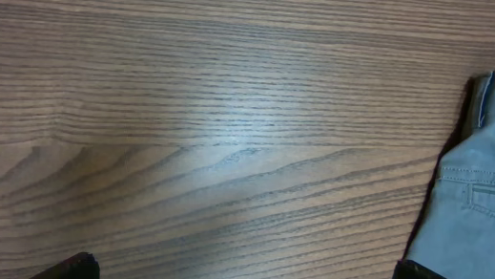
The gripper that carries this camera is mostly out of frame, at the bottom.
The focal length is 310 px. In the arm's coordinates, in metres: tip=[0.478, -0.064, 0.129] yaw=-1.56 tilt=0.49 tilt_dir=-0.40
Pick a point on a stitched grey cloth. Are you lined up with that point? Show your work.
Stitched grey cloth: at (482, 242)
Spot straight below the gripper: (206, 205)
Offset right in the image ≈ 0.240 m
Offset up in the image ≈ -0.037 m
Image right, in the arm's axes = (cos(yaw), sin(yaw)) = (cos(-1.56), sin(-1.56)) = (0.011, -1.000)
Image up, in the arm's axes = (-sin(yaw), cos(yaw)) = (1.000, 0.011)
Move = offset right × image right + offset up × image up = 0.240 × (0.011, -1.000) + (-0.037) × (1.000, 0.011) = (-0.034, -0.240) m
Target = tip + move = (0.478, -0.064) + (-0.034, -0.240) = (0.444, -0.304) m
Distance to move = √((-0.034)² + (-0.240)²) = 0.242 m
Lined up (within 0.02 m)? 0.242 ≥ 0.02, so no
